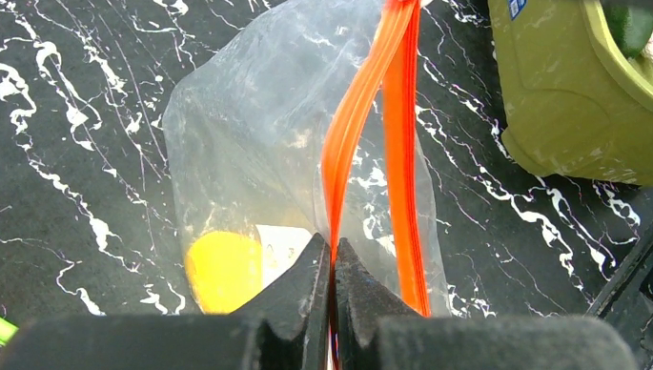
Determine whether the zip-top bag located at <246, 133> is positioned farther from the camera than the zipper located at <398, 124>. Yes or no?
yes
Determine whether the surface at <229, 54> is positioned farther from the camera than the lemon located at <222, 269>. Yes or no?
yes
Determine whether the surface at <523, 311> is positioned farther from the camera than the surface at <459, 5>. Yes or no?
no
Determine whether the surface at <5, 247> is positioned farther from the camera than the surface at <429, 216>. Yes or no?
no
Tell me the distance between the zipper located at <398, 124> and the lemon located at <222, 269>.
Around 20.0 cm, point to point.
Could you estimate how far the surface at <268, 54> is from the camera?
I'd say 43.2 cm.
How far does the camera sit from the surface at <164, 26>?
42.0 cm from the camera.
